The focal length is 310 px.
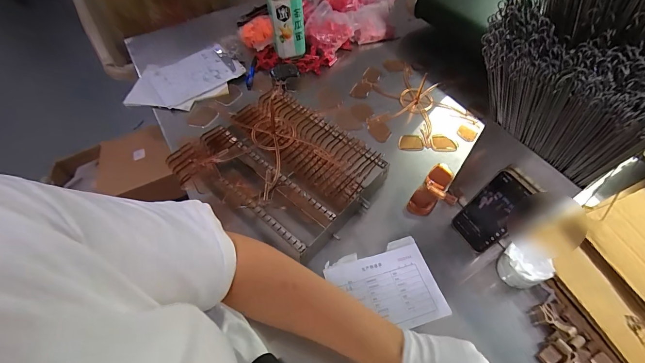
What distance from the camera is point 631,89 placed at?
314mm

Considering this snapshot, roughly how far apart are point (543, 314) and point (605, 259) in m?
0.143

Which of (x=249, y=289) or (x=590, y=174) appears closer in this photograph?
(x=249, y=289)

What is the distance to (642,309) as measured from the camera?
0.477 m

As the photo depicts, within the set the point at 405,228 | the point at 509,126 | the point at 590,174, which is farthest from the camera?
the point at 405,228

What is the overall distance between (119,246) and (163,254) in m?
0.041

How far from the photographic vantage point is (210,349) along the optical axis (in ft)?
0.790

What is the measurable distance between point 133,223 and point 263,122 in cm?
38.1

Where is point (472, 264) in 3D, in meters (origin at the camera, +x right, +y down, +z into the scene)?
(0.277, 0.153, 0.578)

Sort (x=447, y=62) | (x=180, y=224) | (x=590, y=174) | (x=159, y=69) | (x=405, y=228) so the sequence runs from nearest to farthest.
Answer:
(x=180, y=224)
(x=590, y=174)
(x=405, y=228)
(x=159, y=69)
(x=447, y=62)

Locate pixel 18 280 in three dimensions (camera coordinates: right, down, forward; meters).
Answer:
(-0.154, 0.050, 0.158)

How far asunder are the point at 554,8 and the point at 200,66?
0.742 meters

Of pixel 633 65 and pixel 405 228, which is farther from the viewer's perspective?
pixel 405 228

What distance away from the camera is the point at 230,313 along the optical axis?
45.6cm

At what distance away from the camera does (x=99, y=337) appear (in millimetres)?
169

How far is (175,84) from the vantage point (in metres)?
0.803

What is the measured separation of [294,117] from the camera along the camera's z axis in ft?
1.993

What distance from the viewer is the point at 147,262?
0.794 feet

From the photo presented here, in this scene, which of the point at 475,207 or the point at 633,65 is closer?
the point at 633,65

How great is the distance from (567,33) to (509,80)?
0.239 feet

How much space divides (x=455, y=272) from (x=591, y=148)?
316 mm

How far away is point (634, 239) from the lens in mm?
515

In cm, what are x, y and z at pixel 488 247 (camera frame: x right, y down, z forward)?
(28.8, 11.4, 54.3)
